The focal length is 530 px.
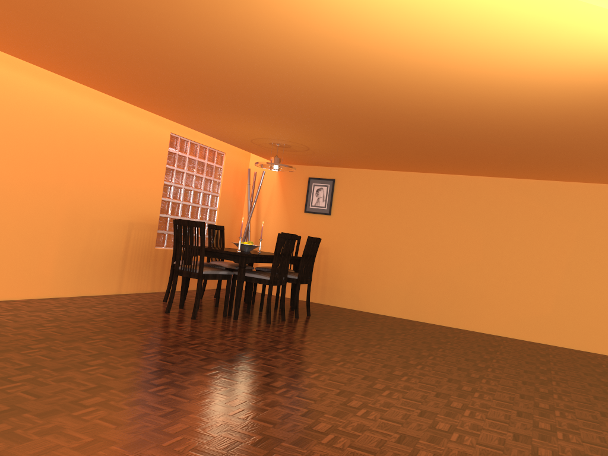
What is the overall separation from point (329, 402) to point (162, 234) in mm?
3654

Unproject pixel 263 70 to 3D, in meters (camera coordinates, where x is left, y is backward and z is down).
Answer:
(0.24, -3.11, -0.93)

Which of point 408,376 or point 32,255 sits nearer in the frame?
point 408,376

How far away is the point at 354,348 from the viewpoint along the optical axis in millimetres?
3920

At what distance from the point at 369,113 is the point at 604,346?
356cm

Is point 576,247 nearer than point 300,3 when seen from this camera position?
No

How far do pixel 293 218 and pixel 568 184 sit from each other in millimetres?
3200

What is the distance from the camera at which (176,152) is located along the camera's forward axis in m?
5.76

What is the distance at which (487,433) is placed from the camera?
235 centimetres

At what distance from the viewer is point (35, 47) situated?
10.6 ft

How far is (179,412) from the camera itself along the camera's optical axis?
6.95ft

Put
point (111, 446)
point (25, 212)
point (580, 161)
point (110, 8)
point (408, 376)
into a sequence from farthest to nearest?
point (580, 161) > point (25, 212) > point (408, 376) > point (110, 8) > point (111, 446)

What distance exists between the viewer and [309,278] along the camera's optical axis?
5.35 meters

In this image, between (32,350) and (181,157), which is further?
(181,157)

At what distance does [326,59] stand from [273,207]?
13.9 feet

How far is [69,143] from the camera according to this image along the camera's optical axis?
175 inches

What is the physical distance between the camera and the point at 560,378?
3.80 meters

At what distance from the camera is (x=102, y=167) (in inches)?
189

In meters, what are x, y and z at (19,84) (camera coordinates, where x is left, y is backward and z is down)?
(2.15, -3.99, -1.09)

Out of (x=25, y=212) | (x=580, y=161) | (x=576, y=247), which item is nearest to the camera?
(x=25, y=212)

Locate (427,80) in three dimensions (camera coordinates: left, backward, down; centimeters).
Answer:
(-68, -291, -81)

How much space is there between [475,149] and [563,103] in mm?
1509

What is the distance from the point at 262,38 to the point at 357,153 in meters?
2.94
